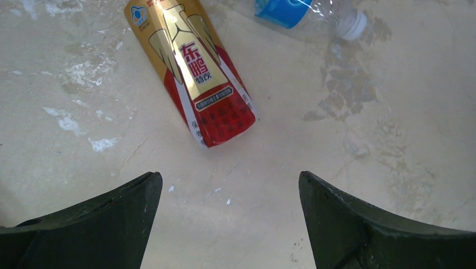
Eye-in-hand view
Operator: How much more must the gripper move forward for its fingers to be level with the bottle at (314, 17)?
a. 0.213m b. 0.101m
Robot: a
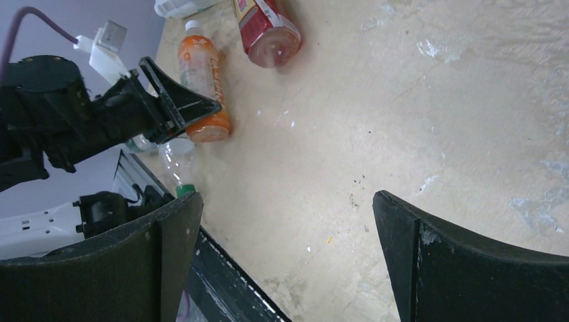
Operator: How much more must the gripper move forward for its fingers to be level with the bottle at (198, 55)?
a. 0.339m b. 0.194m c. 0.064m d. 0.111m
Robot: a
